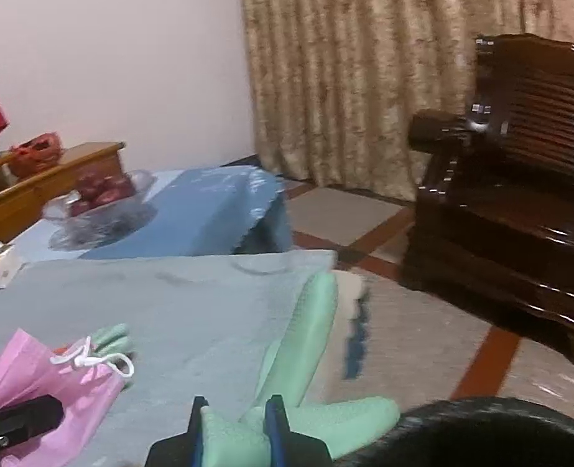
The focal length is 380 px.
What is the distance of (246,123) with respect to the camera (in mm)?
2646

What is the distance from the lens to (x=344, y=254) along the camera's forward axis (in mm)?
1646

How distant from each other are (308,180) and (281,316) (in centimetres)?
220.7

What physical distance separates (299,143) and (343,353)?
220.2 centimetres

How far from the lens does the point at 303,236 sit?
1.837m

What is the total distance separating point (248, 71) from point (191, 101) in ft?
1.783

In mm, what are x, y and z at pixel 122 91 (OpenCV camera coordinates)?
(-861, -825, 1878)

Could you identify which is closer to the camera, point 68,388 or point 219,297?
point 68,388

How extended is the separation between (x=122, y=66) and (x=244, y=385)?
2.027 meters

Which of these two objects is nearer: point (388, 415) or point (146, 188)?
point (388, 415)

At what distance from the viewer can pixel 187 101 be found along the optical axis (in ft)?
7.327

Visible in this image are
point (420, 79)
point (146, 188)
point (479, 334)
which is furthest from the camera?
point (420, 79)

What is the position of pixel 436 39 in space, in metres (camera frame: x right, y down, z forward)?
(0.796, -1.039, 1.710)

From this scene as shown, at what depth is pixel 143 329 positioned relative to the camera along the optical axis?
1.461ft

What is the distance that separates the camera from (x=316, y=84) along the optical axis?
2.246m

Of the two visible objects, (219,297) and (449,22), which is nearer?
(219,297)

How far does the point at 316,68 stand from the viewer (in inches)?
86.83

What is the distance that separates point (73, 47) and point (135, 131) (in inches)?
24.37

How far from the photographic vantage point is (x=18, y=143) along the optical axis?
1483 millimetres

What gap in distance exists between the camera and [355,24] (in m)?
1.945

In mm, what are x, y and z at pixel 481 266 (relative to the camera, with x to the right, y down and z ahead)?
(636, 77, 1130)

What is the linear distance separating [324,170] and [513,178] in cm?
126.6

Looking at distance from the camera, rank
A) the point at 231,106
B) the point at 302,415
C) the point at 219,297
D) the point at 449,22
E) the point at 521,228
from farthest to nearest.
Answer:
the point at 231,106 → the point at 449,22 → the point at 521,228 → the point at 219,297 → the point at 302,415
